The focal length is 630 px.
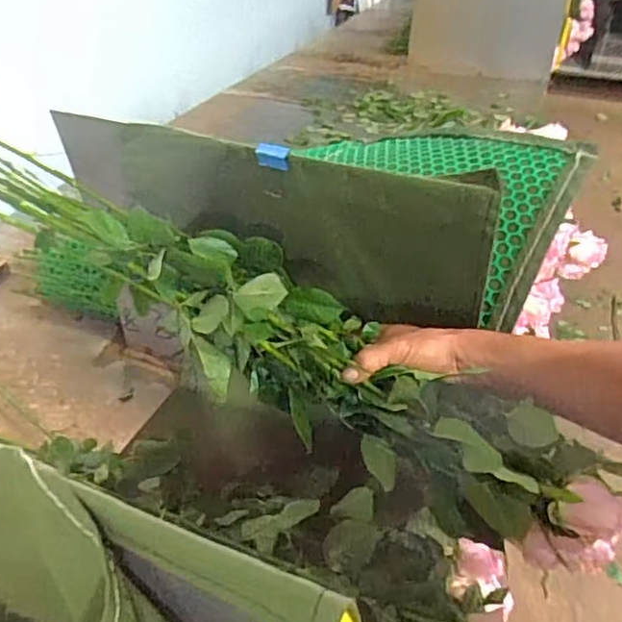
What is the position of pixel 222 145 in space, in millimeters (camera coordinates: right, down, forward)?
(-95, -177, 664)

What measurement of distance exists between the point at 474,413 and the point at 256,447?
319 mm

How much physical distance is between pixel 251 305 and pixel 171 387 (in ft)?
1.26

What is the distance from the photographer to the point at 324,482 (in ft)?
2.47

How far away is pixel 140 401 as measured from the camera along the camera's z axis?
887 mm

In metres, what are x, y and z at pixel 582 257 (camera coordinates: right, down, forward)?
(0.371, -0.074, 0.879)

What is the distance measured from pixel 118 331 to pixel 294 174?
0.49 metres

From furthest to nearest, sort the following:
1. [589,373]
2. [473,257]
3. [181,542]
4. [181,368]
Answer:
[181,368] → [473,257] → [589,373] → [181,542]

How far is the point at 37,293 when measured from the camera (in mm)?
1037

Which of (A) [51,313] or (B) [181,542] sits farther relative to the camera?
(A) [51,313]

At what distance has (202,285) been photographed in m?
0.62

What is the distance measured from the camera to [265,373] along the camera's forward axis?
0.62 m

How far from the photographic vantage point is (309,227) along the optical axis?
672 millimetres

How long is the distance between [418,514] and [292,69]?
5.488 feet

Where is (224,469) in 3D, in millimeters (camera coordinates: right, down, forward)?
(-107, 195, 772)

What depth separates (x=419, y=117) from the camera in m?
1.73

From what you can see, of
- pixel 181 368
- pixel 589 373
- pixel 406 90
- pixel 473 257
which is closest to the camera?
pixel 589 373

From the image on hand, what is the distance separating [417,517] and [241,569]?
481mm

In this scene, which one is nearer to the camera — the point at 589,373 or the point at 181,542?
the point at 181,542

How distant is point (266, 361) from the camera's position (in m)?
0.62

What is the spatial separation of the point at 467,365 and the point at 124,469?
1.273 ft

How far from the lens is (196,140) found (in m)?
0.66

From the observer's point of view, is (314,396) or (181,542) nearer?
(181,542)
